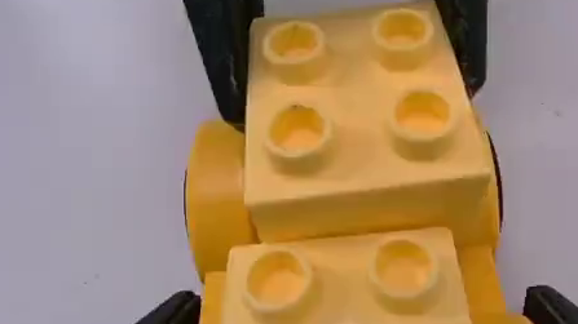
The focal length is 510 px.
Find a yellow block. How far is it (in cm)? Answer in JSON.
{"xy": [219, 223], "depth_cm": 8.7}
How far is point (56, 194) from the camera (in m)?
0.131
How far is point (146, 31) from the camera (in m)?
0.172
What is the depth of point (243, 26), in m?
0.084
